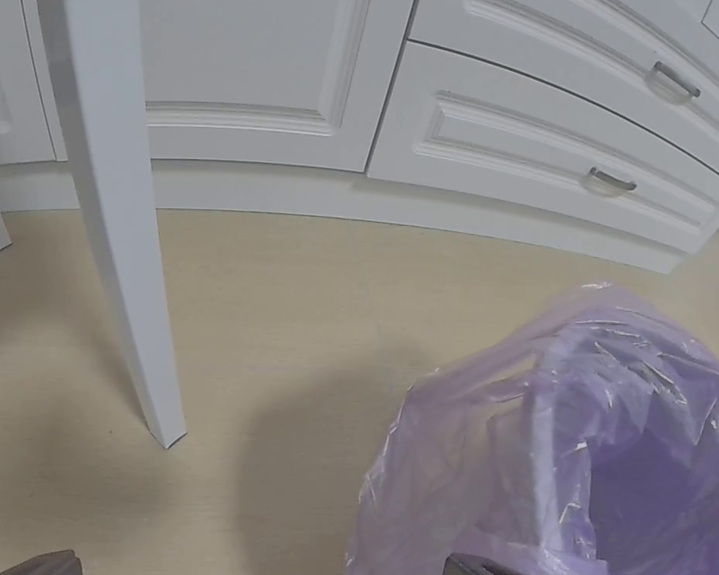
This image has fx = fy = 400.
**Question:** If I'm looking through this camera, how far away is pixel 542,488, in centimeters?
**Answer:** 12.1 centimeters

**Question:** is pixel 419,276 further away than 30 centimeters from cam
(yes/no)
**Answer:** yes

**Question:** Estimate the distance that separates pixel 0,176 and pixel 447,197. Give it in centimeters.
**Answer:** 63.4 centimeters

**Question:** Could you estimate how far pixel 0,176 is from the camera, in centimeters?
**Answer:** 40.1 centimeters

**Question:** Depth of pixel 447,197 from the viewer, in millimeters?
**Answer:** 613 millimeters

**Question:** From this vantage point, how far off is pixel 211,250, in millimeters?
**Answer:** 491 millimeters

